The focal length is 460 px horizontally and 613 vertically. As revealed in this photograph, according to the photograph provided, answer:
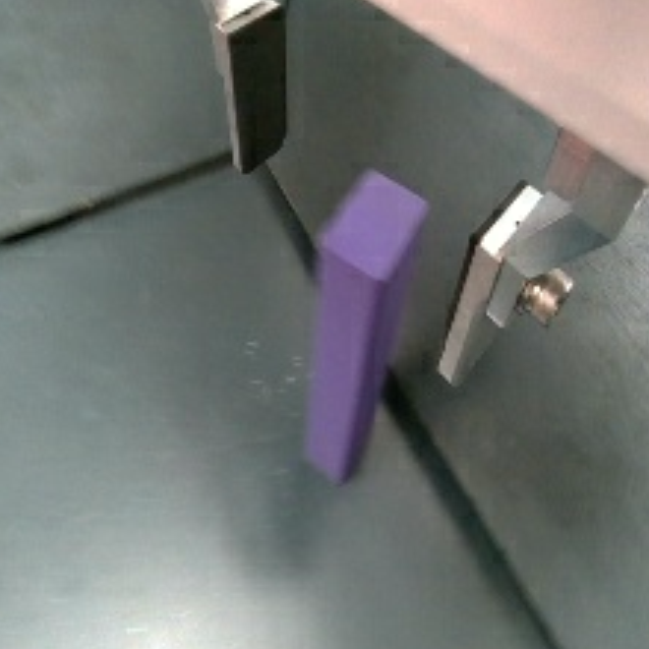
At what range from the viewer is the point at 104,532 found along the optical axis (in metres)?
0.19

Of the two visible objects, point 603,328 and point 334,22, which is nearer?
point 603,328

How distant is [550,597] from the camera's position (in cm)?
17.4

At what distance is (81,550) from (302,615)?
3.58 inches

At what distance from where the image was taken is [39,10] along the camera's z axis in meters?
0.25

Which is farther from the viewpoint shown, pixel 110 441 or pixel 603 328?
pixel 110 441

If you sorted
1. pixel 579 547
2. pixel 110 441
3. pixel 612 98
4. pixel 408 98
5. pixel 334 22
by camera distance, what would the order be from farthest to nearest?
1. pixel 334 22
2. pixel 408 98
3. pixel 110 441
4. pixel 579 547
5. pixel 612 98

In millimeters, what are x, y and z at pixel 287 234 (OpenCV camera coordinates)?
(-22, -41, 280)

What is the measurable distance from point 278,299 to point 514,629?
0.526 ft

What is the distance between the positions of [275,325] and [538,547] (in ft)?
0.47

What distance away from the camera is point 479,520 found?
19.6cm

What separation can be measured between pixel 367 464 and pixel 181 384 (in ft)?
0.31

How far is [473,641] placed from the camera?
0.18m

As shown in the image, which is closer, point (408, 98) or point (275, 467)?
point (275, 467)

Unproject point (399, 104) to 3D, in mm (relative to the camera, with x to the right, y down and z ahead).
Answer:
(40, -87, 245)

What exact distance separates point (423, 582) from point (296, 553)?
5.3 centimetres

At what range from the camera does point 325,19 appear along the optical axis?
0.29 metres

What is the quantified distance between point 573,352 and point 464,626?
92mm

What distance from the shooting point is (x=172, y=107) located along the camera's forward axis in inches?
11.26

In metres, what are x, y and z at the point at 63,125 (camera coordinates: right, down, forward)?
(-0.149, -0.085, 0.261)

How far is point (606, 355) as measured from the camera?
0.575ft

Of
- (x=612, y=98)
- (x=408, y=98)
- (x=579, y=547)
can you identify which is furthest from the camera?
(x=408, y=98)

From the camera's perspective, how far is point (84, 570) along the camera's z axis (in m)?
0.18
